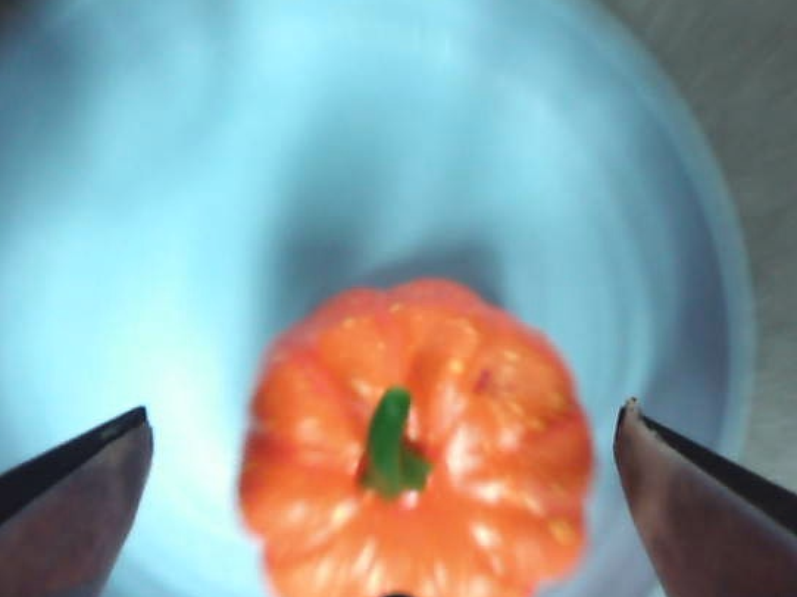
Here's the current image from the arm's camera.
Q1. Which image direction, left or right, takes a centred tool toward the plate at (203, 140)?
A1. left

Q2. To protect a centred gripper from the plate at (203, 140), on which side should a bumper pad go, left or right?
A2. left

